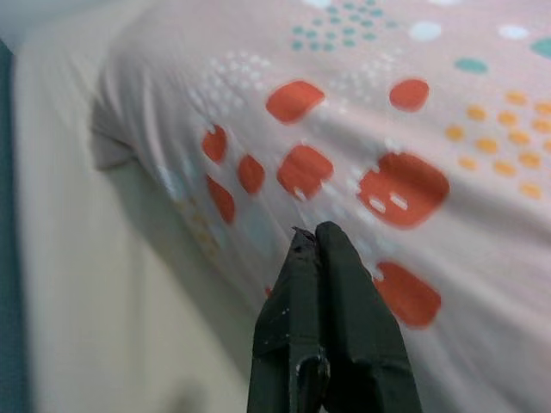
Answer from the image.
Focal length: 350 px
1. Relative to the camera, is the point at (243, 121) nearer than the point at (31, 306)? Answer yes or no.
yes
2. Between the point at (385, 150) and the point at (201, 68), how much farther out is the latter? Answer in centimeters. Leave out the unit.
7.7
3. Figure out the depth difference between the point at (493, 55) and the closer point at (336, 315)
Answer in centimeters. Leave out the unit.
13.4
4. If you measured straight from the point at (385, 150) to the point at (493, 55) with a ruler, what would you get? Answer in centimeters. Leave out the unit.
8.9
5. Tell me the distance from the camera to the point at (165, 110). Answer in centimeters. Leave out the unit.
28.5
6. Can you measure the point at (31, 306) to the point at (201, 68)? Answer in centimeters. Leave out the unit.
25.6
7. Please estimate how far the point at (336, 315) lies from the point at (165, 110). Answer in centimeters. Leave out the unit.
26.1
